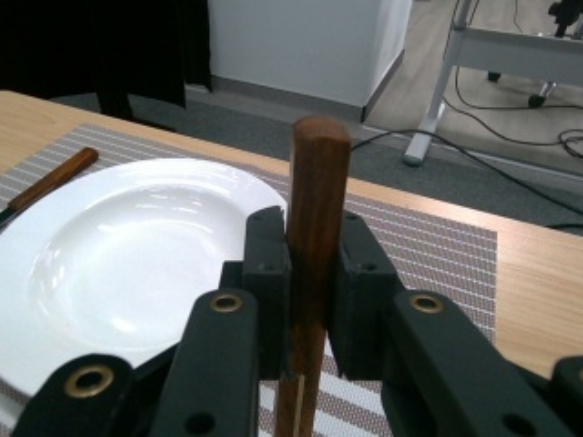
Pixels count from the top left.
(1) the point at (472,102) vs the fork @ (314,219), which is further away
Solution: The point at (472,102)
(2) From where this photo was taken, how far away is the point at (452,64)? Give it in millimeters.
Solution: 1565 millimeters
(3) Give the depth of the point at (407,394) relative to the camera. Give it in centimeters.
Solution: 7.0 centimeters
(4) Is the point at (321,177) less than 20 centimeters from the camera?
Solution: Yes
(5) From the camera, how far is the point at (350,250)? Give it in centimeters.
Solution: 8.3 centimeters
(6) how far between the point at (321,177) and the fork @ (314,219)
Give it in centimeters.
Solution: 0.9 centimeters
